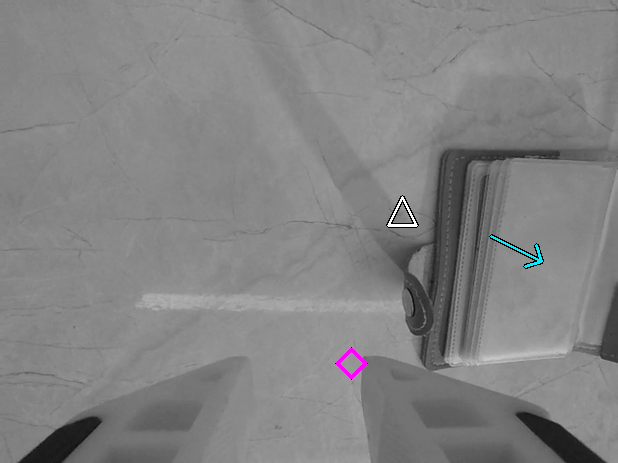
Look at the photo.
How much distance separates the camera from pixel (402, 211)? 16.1 cm
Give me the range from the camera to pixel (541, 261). 17.0 cm
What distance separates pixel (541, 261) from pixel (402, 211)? 7.0 cm
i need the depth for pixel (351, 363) 17.4 cm
